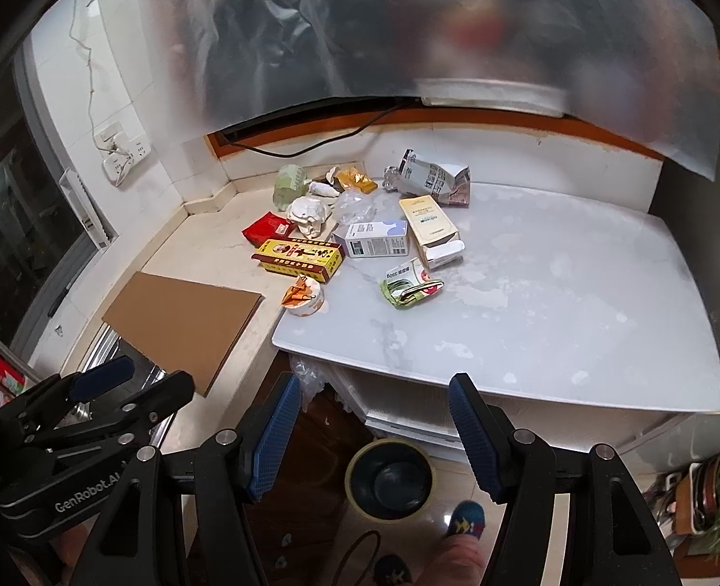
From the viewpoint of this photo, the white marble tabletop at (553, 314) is 30.9 cm away.
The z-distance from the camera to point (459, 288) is 36.8 cm.
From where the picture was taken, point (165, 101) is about 52.4 cm away.
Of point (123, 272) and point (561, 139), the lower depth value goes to point (561, 139).
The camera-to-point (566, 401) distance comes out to 23.8 cm.
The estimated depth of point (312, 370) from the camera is 45.5 cm.
